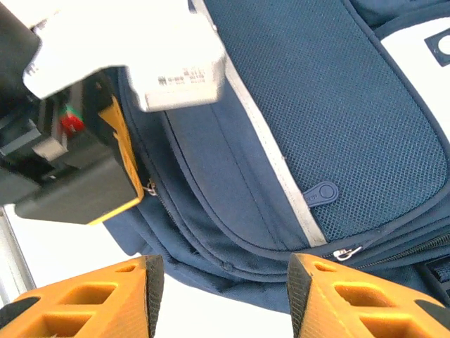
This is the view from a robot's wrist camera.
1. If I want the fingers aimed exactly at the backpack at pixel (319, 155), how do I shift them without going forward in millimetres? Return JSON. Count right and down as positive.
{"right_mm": 53, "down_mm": -9}
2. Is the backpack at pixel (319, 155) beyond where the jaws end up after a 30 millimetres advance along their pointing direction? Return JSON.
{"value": true}
